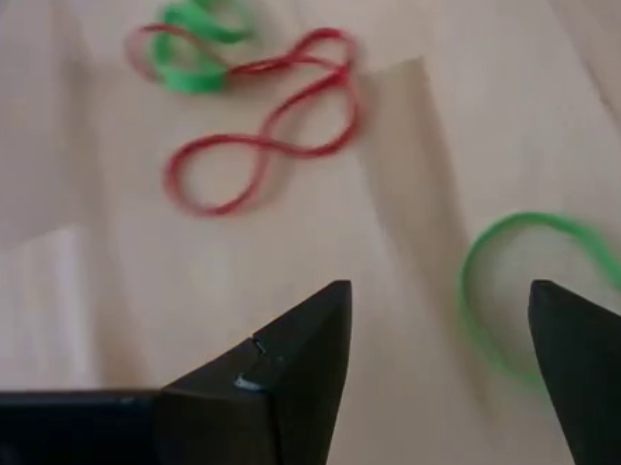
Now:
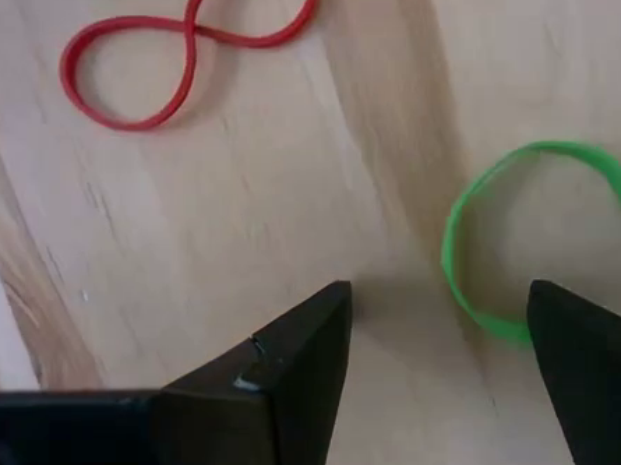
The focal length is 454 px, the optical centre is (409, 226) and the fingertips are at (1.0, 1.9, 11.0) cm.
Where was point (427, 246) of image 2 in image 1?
[435, 299]
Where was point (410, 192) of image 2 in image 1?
[423, 256]
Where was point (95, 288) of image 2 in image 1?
[163, 332]
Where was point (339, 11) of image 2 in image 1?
[373, 131]
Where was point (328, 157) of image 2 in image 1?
[359, 234]
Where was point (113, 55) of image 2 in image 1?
[206, 161]
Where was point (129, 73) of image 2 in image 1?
[215, 174]
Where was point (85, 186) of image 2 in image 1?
[170, 255]
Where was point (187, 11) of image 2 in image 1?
[262, 132]
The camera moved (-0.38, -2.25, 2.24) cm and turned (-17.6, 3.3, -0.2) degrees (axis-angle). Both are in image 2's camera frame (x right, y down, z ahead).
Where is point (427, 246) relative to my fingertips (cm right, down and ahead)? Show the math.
In image 1: (435, 299)
Lens distortion: small
With the camera's turn undone = (435, 299) rotated by (17.6, -3.3, 0.2) degrees = (409, 158)
Disparity in y = 158 - 246 = -88 px
Pixels from centre = 158 - 226 = -68 px
Depth = (focal length * move down - pixels from centre * move ahead) / disparity = (454 * (-2.25) - (-68) * 2.24) / (-88) = (-1021.5 - (-152.32)) / (-88) = -869.18 / (-88) = 9.9 cm
Right of the camera = (x - centre x) * depth / focal length = (427 - 409) * 9.9 / 454 = 0.4 cm
Down from the camera = (y - centre y) * depth / focal length = (246 - 226) * 9.9 / 454 = 0.4 cm
From the fingertips = (right, down, depth) - fingertips = (0.4, 0.4, 9.9) - (1.0, 1.9, 11.0) = (-0.6, -1.5, -1.1) cm
Would the fingertips close on that exact spot? maybe
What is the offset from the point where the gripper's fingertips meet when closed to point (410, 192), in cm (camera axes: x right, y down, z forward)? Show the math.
In image 1: (423, 256)
Lens distortion: small
With the camera's turn undone = (423, 256) rotated by (17.6, -3.3, 0.2) degrees = (397, 114)
Disparity in y = 114 - 192 = -78 px
Pixels from centre = 114 - 226 = -112 px
Depth = (focal length * move down - pixels from centre * move ahead) / disparity = (454 * (-2.25) - (-112) * 2.24) / (-78) = (-1021.5 - (-250.88)) / (-78) = -770.62 / (-78) = 9.9 cm
Right of the camera = (x - centre x) * depth / focal length = (410 - 409) * 9.9 / 454 = 0.0 cm
Down from the camera = (y - centre y) * depth / focal length = (192 - 226) * 9.9 / 454 = -0.7 cm
From the fingertips = (right, down, depth) - fingertips = (0.0, -0.7, 9.9) - (1.0, 1.9, 11.0) = (-1.0, -2.6, -1.1) cm
Would the fingertips close on that exact spot? no
